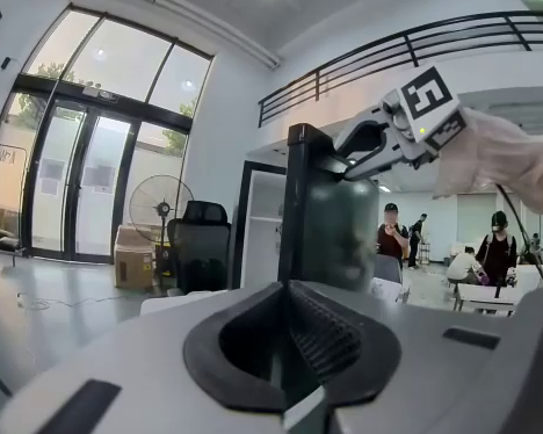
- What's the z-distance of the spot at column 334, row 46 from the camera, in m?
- 2.225 metres
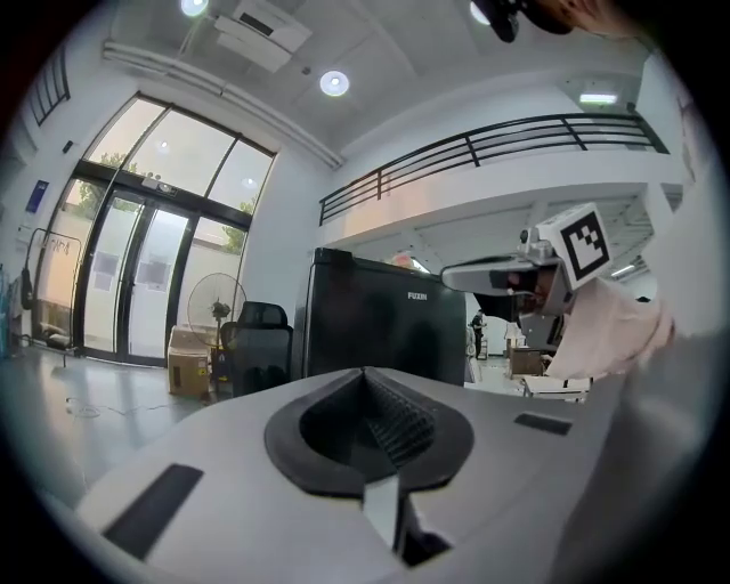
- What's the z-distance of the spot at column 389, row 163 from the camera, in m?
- 2.697 metres
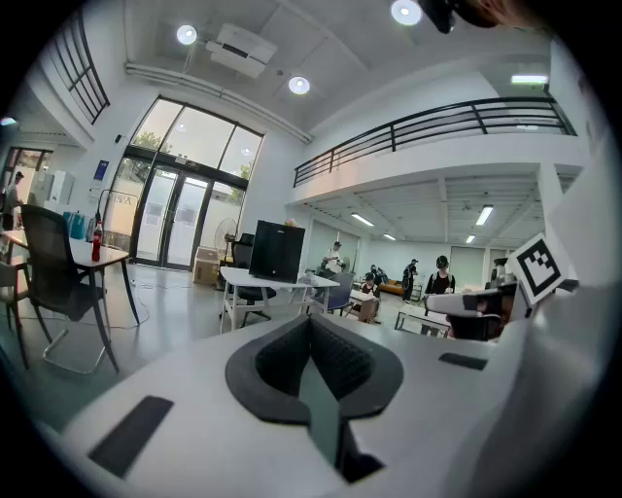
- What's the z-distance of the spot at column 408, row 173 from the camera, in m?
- 1.867 metres
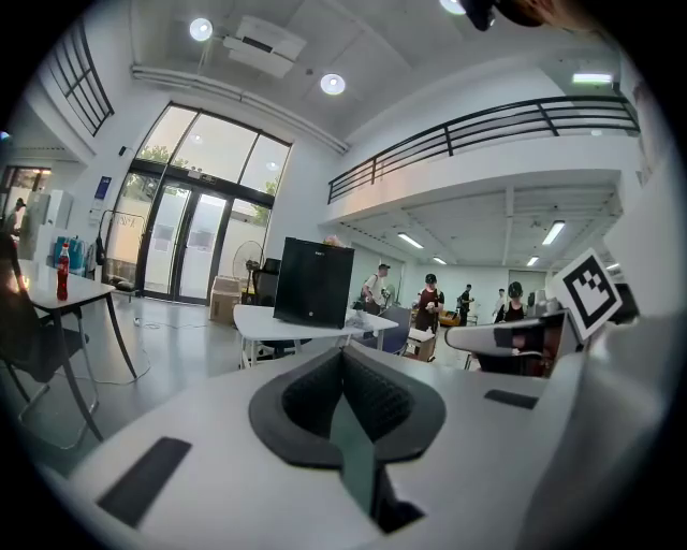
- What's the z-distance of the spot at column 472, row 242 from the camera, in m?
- 3.677 metres
